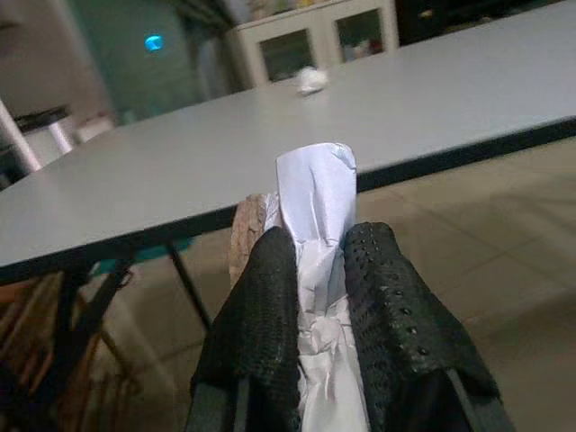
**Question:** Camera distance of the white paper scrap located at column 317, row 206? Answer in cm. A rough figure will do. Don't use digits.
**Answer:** Ten centimetres

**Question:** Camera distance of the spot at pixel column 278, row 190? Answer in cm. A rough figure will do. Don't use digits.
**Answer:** Eleven centimetres

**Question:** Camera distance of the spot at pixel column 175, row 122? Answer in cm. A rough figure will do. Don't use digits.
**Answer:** Seventy-two centimetres

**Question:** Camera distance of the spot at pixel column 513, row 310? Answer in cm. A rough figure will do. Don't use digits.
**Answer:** Eighty-three centimetres

